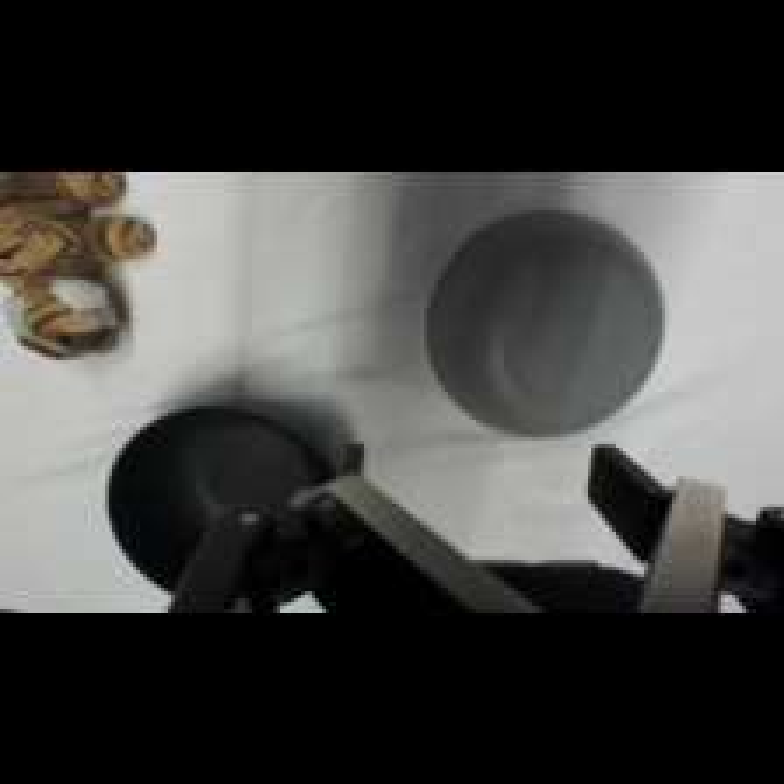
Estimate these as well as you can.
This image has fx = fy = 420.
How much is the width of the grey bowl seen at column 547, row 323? 15.4 cm
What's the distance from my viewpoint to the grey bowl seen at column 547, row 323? 26.8 cm
